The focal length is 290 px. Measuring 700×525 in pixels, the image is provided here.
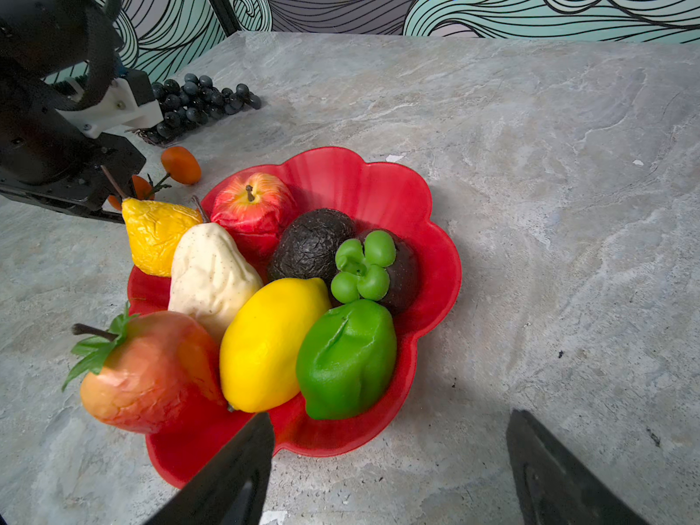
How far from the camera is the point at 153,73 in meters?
0.675

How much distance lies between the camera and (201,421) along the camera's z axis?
0.596ft

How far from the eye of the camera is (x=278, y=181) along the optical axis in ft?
0.848

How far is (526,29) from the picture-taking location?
17.21 inches

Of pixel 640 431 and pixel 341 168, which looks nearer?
pixel 640 431

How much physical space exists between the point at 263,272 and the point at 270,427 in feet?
0.571

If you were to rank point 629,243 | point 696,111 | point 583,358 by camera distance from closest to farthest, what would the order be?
1. point 583,358
2. point 629,243
3. point 696,111

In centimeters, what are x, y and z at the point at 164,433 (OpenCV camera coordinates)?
(-9.7, 8.5, 17.4)

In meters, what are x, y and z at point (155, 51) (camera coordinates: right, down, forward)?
(-0.397, -0.410, 0.668)

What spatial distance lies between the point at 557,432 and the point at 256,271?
0.239 m

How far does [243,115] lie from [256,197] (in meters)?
0.306

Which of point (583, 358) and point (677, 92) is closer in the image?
point (583, 358)

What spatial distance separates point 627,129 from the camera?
27.8 centimetres

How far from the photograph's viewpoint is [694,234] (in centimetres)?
20.1

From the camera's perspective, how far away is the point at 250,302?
0.201 metres

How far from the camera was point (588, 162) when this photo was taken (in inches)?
10.52

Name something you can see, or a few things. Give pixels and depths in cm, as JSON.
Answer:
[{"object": "bowl", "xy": [411, 204], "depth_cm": 24.0}]

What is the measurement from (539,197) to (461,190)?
0.073 m
